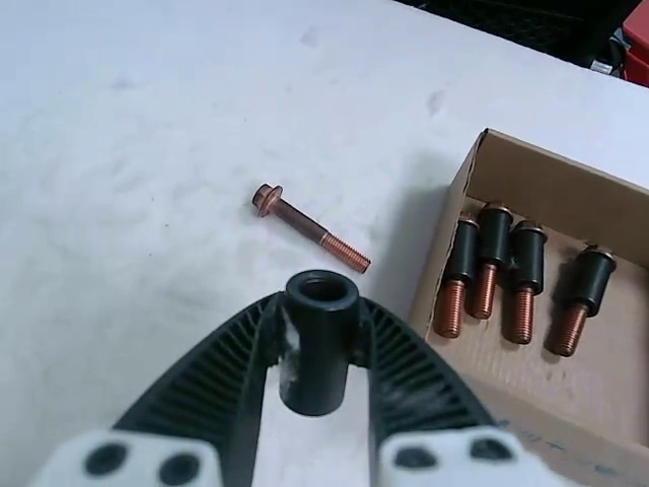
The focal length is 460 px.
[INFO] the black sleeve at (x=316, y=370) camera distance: 121mm
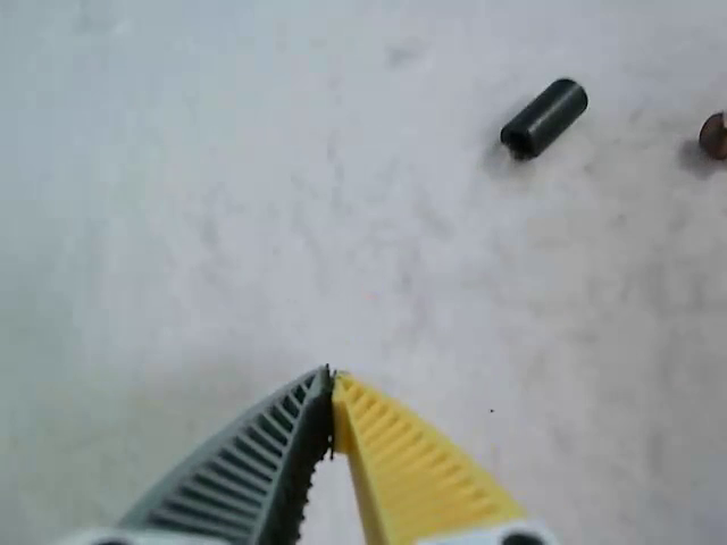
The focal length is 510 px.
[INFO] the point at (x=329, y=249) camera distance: 192mm
